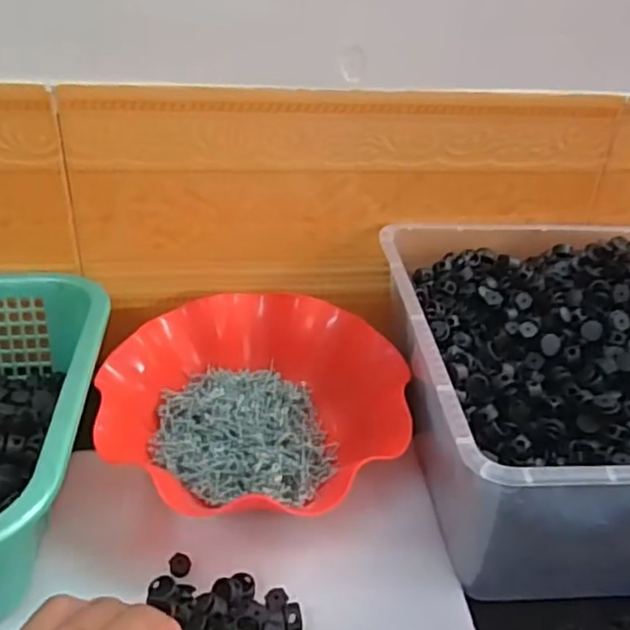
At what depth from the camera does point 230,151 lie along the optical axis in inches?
21.21

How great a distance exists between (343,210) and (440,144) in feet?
0.32

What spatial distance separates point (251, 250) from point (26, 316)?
0.20 m

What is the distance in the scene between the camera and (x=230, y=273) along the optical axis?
1.981ft

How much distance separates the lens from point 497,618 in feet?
1.35

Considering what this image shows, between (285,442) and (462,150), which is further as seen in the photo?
(462,150)

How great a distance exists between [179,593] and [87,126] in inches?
13.71

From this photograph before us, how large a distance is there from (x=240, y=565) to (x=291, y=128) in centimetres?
33.2

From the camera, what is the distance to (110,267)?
0.58m

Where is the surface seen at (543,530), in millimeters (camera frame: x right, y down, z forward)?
(132, 125, 385)

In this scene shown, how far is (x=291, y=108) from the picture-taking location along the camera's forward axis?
20.79 inches

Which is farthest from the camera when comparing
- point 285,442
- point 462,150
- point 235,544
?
point 462,150

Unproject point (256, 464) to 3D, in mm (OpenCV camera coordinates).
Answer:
(-43, 108, 477)

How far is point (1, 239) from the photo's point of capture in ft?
1.79

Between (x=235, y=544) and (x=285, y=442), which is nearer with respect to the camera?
(x=235, y=544)

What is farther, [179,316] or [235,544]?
[179,316]

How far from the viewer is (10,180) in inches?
20.53

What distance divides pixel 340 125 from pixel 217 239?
0.14m

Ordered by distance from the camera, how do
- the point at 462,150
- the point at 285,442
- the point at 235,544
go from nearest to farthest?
the point at 235,544 < the point at 285,442 < the point at 462,150

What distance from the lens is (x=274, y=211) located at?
1.880 feet

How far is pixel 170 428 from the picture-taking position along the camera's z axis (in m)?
0.52

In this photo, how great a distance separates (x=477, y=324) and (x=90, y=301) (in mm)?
308

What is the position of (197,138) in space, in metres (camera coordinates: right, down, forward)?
(-0.094, -0.142, 0.532)
